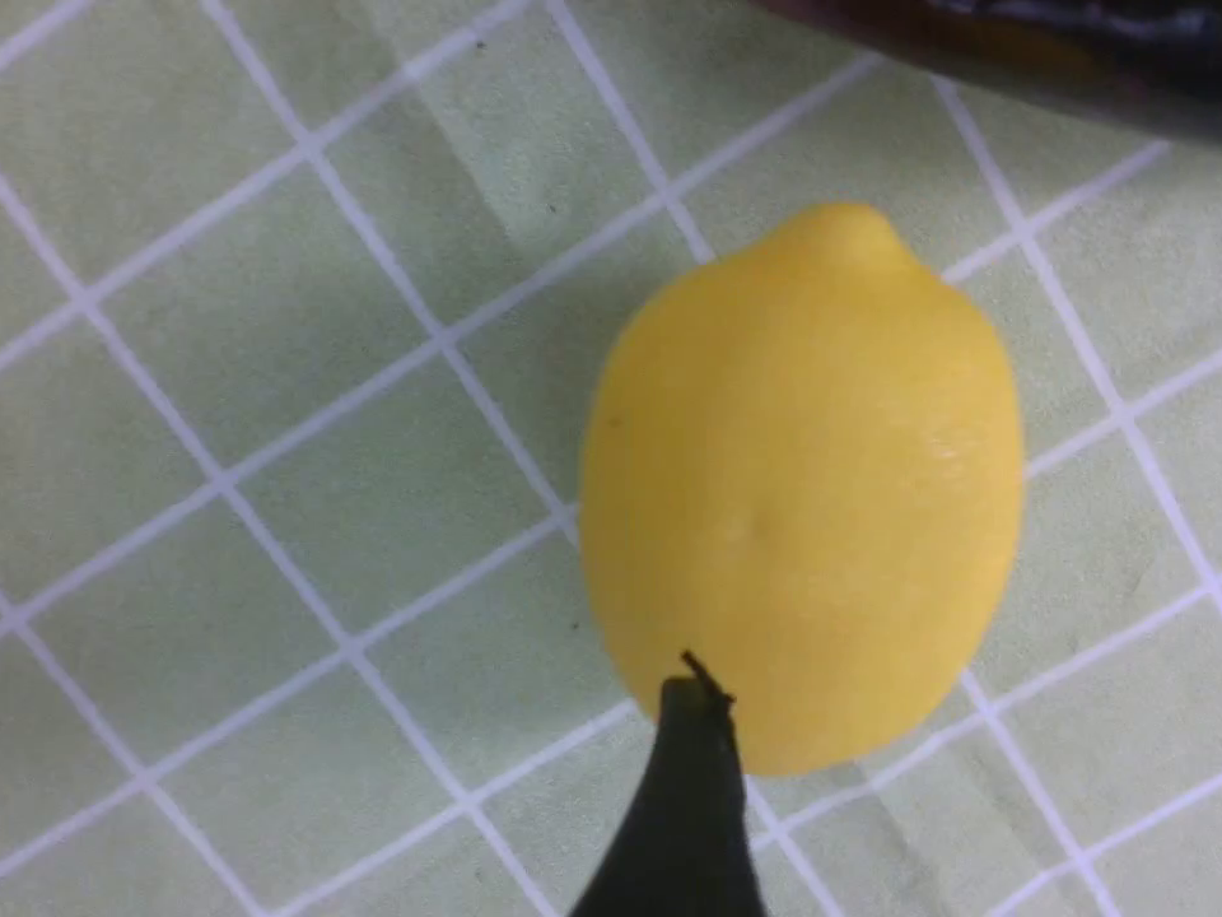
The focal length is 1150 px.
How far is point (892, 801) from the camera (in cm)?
22.7
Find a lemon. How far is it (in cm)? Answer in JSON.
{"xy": [802, 475], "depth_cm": 15.5}
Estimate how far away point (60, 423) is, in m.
0.205
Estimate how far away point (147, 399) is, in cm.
20.4
